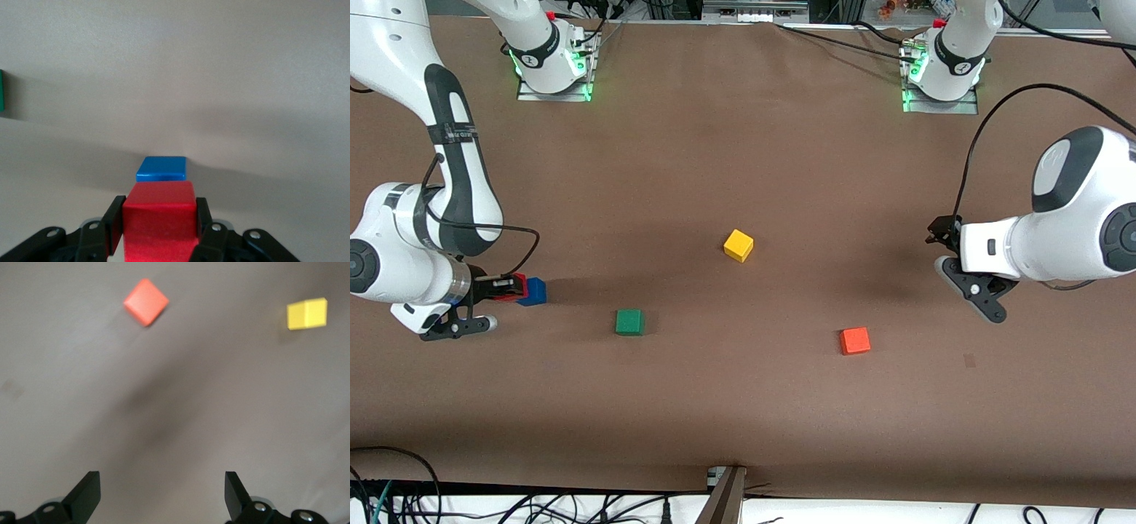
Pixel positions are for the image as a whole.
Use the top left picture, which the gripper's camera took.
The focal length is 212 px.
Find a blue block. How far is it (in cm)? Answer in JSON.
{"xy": [161, 169], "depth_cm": 22.0}
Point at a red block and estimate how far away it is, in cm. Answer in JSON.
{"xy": [158, 215], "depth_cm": 13.8}
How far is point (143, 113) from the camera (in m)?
0.244
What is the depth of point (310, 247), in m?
0.275
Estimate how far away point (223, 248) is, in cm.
9.7
